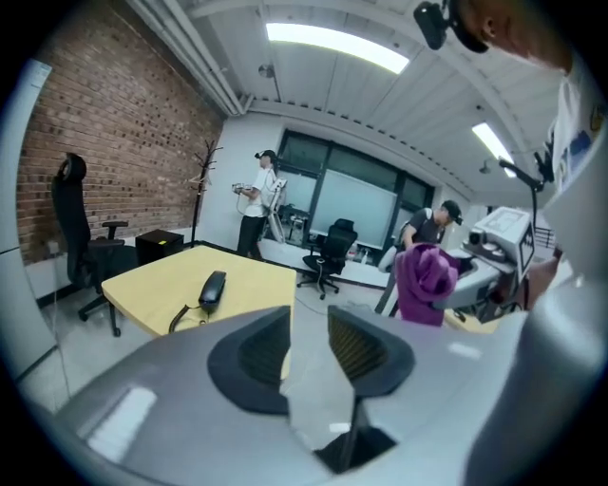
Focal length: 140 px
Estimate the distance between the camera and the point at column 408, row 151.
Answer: Estimated at 2.13 m.
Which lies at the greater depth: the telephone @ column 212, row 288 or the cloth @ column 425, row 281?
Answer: I'd go with the telephone.
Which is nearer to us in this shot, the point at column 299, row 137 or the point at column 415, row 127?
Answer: The nearer one is the point at column 415, row 127.
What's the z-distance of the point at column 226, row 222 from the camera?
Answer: It's 2.46 m away.
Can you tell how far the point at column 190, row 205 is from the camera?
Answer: Its depth is about 2.04 m.
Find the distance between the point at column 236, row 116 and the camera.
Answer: 2.07 m.
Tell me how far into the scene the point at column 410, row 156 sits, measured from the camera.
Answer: I'd say 2.15 m.
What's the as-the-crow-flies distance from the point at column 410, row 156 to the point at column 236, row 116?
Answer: The distance is about 3.42 m.
